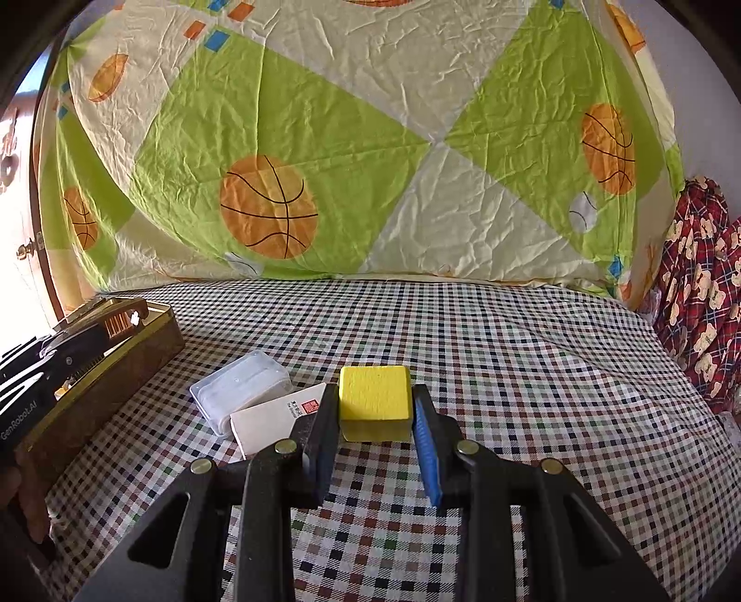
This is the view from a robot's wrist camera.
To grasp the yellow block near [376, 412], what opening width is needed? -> I'd say 0.03 metres.
